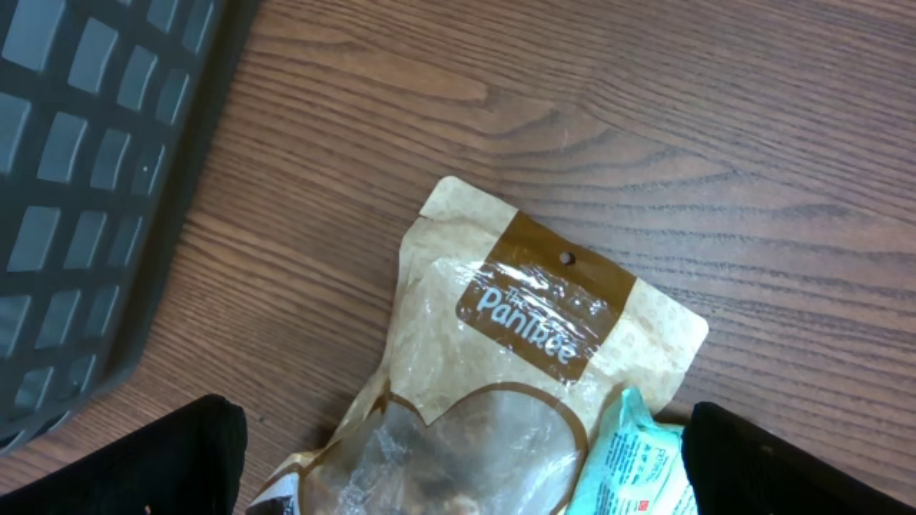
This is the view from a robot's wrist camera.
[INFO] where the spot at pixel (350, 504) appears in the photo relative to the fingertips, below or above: below
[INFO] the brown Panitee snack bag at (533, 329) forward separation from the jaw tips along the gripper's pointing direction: 12cm
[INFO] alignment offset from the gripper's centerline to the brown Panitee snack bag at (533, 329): 4cm right, 6cm down
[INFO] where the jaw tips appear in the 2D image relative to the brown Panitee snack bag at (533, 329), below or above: below
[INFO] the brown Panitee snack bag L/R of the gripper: right
